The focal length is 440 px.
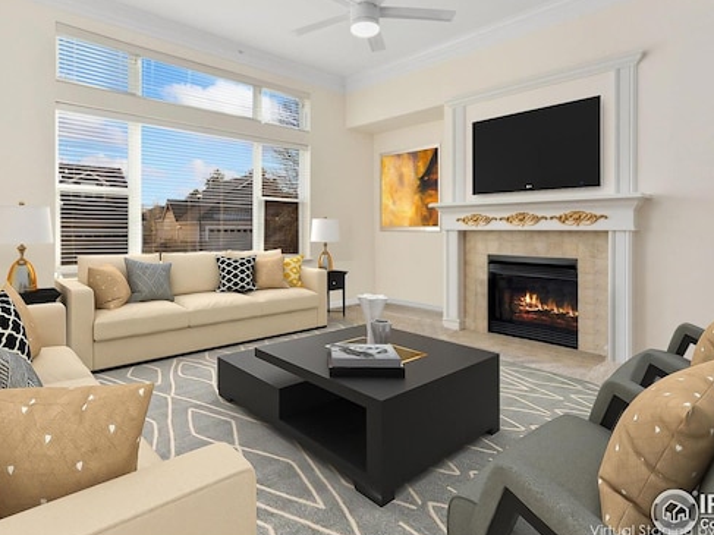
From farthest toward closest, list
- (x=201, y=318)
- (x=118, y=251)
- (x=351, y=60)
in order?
1. (x=351, y=60)
2. (x=118, y=251)
3. (x=201, y=318)

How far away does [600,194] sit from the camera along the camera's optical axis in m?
3.75

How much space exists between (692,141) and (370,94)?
3596 millimetres

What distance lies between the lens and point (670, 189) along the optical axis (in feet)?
11.2

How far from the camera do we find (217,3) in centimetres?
393

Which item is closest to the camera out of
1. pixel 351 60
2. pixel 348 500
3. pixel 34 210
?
pixel 348 500

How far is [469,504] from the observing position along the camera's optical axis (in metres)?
1.17

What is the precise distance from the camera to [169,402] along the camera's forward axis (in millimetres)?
2691

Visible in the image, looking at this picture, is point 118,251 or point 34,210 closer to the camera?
point 34,210

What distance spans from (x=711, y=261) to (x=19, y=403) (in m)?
4.07

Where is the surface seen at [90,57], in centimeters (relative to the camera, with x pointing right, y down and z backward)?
(-247, -195, -402)

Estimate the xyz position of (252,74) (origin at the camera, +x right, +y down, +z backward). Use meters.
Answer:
(-1.21, -2.25, -5.02)

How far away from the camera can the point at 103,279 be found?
349 cm

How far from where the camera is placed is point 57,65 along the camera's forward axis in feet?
12.6

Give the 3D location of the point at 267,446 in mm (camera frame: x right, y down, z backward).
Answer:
(-434, 866, -2176)

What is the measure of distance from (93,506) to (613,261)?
3898 mm

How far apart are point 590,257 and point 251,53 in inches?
164

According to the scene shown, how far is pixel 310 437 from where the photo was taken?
2071 mm

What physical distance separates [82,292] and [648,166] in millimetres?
4470

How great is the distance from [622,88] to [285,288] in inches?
141

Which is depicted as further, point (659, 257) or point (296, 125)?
point (296, 125)

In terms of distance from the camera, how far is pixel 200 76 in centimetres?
472

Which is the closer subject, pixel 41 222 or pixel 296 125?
pixel 41 222
